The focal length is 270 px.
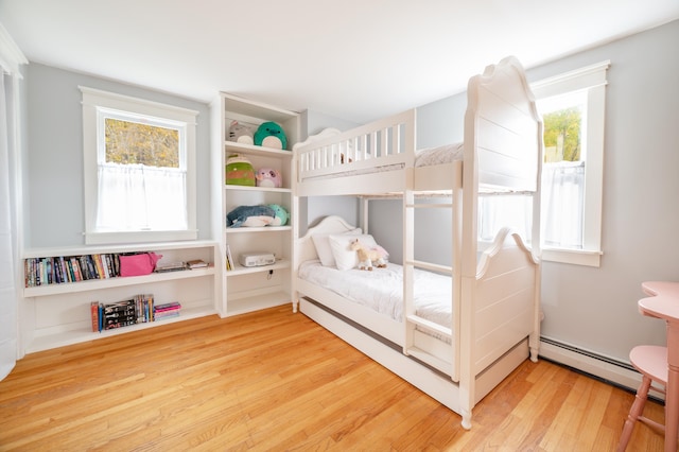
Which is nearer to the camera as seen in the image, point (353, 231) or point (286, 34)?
point (286, 34)

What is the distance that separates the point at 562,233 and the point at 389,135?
85.3 inches

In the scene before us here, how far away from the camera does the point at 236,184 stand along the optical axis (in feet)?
9.76

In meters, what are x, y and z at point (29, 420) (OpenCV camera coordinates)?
(-1.68, 1.05, 1.48)

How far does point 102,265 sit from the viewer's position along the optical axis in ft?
7.95

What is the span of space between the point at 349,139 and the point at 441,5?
1.05m

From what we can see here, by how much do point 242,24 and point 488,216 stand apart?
2498 millimetres

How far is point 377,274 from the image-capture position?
8.53ft

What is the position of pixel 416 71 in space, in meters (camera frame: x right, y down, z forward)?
(0.66, -1.32, 2.33)

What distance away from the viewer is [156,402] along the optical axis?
163 centimetres

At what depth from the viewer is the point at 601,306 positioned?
1938 millimetres

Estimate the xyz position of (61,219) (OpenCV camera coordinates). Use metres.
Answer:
(-2.44, -0.06, 2.39)

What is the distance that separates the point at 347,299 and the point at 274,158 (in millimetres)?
2098

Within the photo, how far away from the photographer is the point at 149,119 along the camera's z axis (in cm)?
277

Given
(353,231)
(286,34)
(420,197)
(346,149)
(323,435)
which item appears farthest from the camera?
(353,231)

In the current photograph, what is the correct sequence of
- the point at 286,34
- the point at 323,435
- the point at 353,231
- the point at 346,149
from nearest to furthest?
the point at 323,435 → the point at 286,34 → the point at 346,149 → the point at 353,231

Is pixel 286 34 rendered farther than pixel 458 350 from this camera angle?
Yes

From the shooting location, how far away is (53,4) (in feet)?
5.19

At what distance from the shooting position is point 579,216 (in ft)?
6.72

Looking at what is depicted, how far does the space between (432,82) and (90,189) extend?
329 centimetres

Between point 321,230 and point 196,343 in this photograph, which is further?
point 321,230

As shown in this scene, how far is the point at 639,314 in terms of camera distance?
5.88ft

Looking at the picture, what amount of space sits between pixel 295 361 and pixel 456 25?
101 inches
